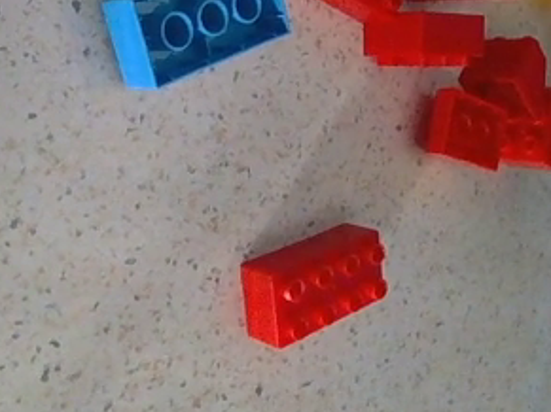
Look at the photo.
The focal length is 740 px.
* **the surface at (91,208) depth (mm):** 253
* **3D distance between the single red brick at pixel (315,284) and the single blue brick at pixel (195,16) (mm):** 119
* **greater camera distance (the single blue brick at pixel (195,16), the single red brick at pixel (315,284)):** single red brick
* **less depth (the surface at (360,237) vs the surface at (65,327)):** surface at (65,327)
* **the surface at (457,297) depth (from camera) (mm):** 410
* **depth to the surface at (159,12) (mm):** 242
* **depth reading for the surface at (233,161) (mm):** 293
* **distance from camera to the surface at (171,254) (mm):** 279
